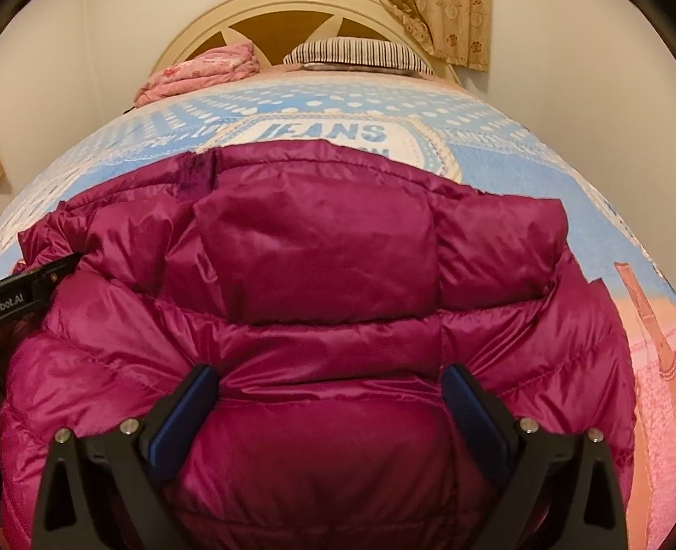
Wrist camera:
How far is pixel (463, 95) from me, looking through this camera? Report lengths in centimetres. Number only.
76.8
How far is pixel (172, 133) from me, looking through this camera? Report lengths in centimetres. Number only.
40.6
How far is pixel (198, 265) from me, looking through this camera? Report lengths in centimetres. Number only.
11.4
